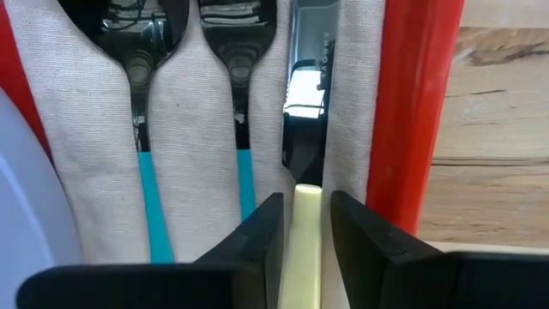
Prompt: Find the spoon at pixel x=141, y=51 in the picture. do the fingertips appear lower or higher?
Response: Lower

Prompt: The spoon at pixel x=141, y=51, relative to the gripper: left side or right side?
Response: Left

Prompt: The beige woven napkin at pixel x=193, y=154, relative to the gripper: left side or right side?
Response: Left

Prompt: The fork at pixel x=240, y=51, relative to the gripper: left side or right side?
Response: Left

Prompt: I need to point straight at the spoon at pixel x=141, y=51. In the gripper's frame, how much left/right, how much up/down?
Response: 5.8 cm to the left / 5.5 cm up

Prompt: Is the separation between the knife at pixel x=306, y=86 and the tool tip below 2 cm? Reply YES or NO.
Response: NO

